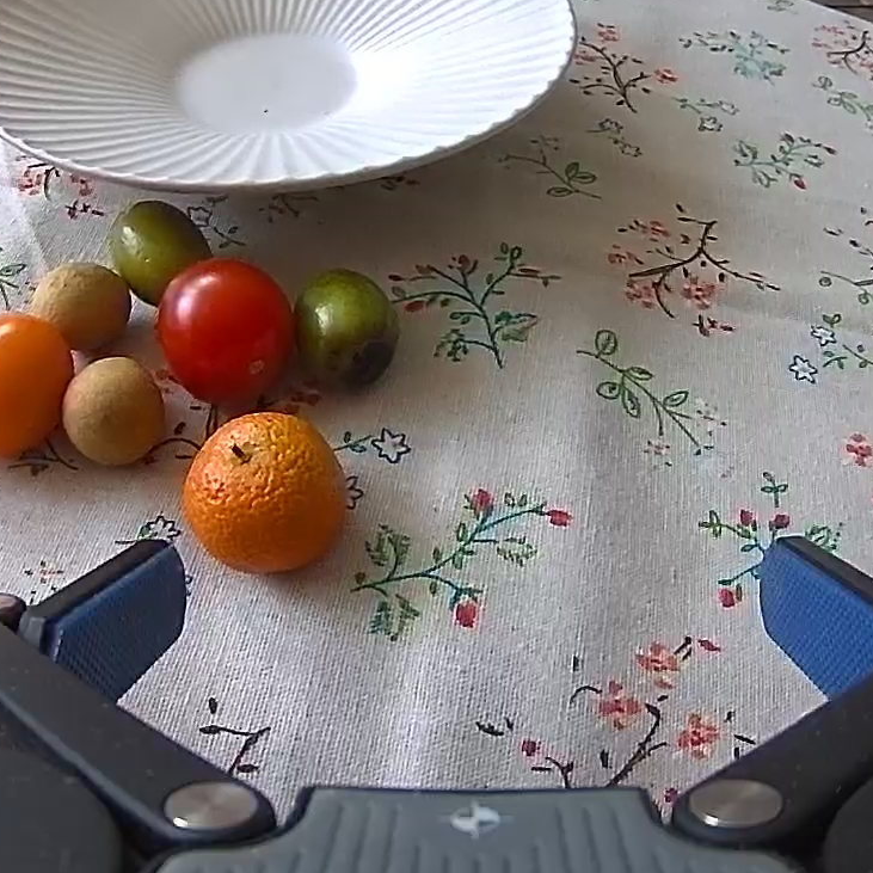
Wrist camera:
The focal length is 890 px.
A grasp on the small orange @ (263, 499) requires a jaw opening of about 36 mm.
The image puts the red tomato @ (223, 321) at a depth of 208 mm.
